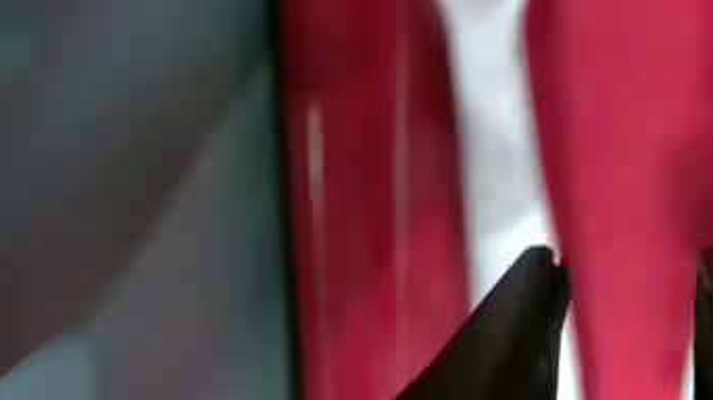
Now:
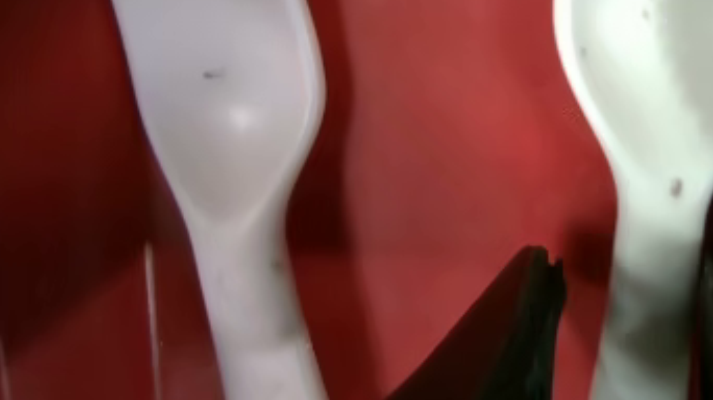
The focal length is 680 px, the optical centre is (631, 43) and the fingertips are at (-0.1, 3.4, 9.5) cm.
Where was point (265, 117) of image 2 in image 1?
out of view
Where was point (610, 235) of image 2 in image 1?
out of view
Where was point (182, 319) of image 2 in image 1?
[429, 100]
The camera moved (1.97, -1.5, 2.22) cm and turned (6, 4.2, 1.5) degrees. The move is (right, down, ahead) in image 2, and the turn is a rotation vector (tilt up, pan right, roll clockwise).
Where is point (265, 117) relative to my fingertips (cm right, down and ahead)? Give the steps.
In image 1: out of view, so can't triangulate
Depth ≈ 8.7 cm
Right of the camera = (x - centre x) * depth / focal length = (265 - 631) * 8.7 / 680 = -4.7 cm
Down from the camera = (y - centre y) * depth / focal length = (117 - 43) * 8.7 / 680 = 0.9 cm
From the fingertips = (right, down, depth) - fingertips = (-4.7, 0.9, 8.7) - (-0.1, 3.4, 9.5) = (-4.6, -2.5, -0.8) cm
Would closing now pinch that exact spot? no
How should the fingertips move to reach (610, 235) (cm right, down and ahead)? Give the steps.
In image 1: out of view, so can't triangulate
Depth ≈ 10.3 cm
Right of the camera = (x - centre x) * depth / focal length = (610 - 631) * 10.3 / 680 = -0.3 cm
Down from the camera = (y - centre y) * depth / focal length = (235 - 43) * 10.3 / 680 = 2.9 cm
From the fingertips = (right, down, depth) - fingertips = (-0.3, 2.9, 10.3) - (-0.1, 3.4, 9.5) = (-0.2, -0.5, 0.8) cm
Would closing now pinch that exact spot? maybe
